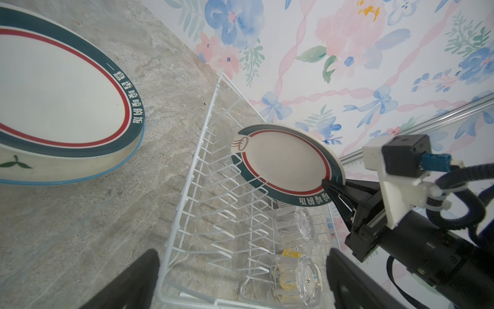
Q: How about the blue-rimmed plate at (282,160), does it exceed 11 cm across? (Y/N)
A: Y
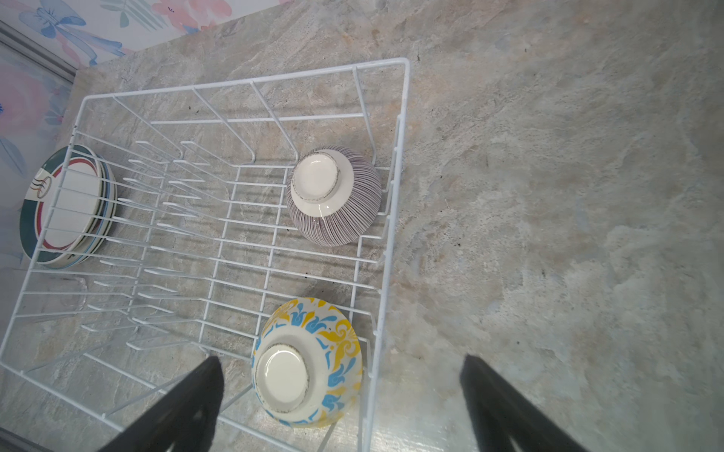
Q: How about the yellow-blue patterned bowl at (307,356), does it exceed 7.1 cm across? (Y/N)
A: Y
